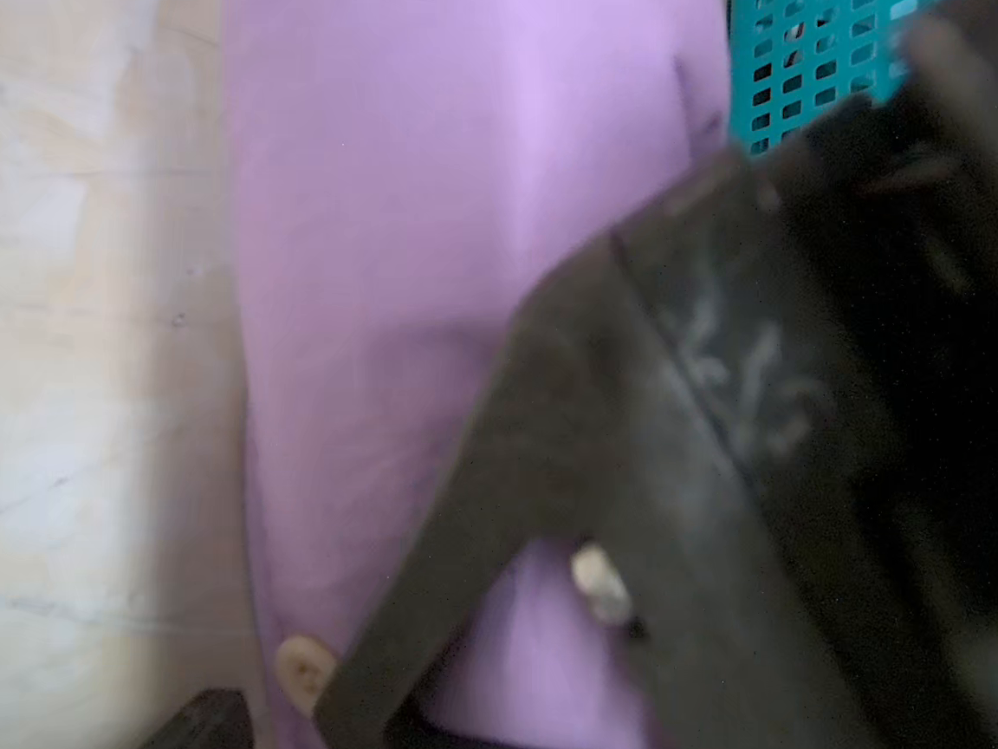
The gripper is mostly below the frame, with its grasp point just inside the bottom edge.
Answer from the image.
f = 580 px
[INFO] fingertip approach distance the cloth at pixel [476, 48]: 14 mm
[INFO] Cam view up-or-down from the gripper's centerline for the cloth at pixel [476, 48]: Up
